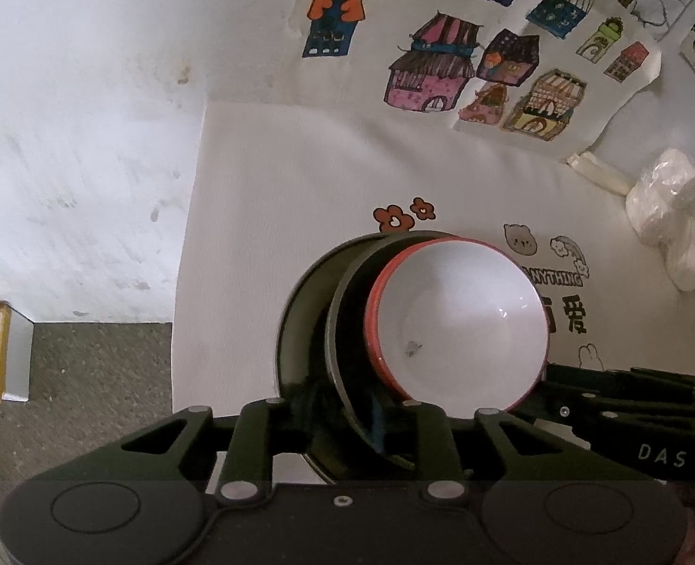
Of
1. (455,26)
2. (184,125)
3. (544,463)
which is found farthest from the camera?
(184,125)

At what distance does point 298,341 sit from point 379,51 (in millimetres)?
254

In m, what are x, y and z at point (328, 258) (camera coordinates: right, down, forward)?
(-0.011, -0.014, 0.199)

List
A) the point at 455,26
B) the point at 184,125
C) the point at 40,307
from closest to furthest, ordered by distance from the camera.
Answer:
1. the point at 455,26
2. the point at 184,125
3. the point at 40,307

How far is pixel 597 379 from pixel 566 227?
0.234 metres

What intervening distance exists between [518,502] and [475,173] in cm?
32.4

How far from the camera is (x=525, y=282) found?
0.163 m

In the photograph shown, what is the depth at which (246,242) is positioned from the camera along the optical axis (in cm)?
23.2

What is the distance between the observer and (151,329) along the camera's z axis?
31.29 inches

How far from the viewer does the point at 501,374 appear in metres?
0.158

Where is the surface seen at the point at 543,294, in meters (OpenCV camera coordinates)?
(0.176, 0.009, 0.281)

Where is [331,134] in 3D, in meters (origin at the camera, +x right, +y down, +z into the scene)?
(-0.014, -0.132, 0.293)

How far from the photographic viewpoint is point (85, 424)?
648mm

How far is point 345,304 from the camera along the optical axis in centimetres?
15.4

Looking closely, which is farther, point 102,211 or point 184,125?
point 102,211

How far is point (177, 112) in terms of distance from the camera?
0.286 metres

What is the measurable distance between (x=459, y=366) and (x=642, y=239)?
44.1 centimetres

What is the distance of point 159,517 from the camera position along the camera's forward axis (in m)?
0.045

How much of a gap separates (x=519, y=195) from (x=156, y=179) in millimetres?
407

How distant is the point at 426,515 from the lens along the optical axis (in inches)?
1.97

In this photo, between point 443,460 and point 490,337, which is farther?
point 490,337

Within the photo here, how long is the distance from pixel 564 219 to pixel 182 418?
0.399 m

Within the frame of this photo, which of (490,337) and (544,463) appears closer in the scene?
(544,463)
